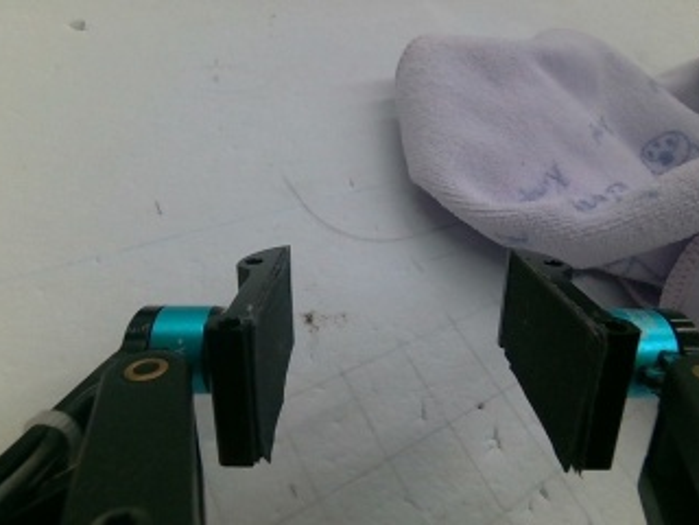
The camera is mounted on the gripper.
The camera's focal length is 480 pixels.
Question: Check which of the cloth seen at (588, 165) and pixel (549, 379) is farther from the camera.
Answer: cloth seen at (588, 165)

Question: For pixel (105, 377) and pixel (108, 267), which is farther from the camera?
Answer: pixel (108, 267)

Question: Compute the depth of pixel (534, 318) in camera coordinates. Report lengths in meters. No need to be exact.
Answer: 0.09

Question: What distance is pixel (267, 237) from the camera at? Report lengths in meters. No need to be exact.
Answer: 0.15

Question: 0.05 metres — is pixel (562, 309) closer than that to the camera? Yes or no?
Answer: no

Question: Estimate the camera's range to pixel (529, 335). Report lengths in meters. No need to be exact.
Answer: 0.09

